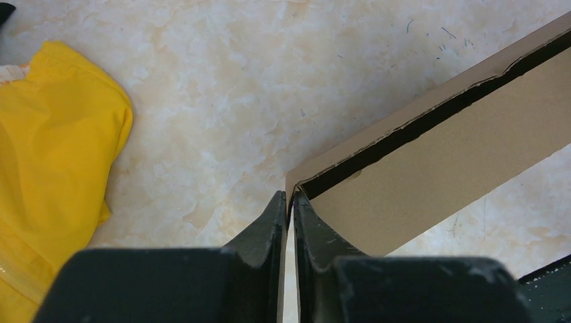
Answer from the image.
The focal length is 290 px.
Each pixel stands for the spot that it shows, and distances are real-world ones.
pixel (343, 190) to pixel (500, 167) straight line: 104 mm
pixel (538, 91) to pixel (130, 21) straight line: 448 mm
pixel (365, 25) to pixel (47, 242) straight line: 455 mm
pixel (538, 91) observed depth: 189 mm
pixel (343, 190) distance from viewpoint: 185 mm
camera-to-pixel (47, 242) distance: 303 mm
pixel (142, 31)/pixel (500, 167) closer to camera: pixel (500, 167)
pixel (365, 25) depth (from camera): 390 mm
